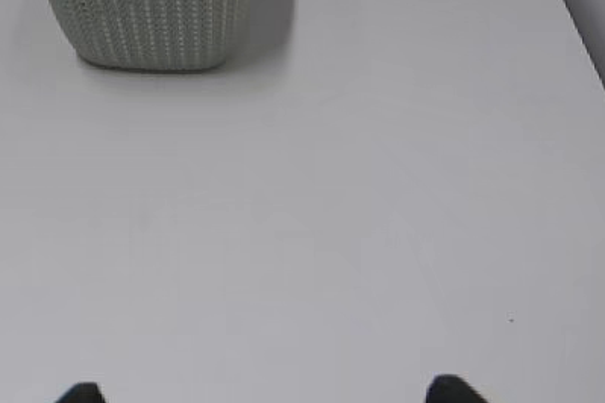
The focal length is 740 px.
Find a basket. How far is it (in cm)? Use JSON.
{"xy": [141, 8], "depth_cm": 47.8}
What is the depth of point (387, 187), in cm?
46.0
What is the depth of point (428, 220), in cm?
44.4
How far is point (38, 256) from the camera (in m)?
0.422
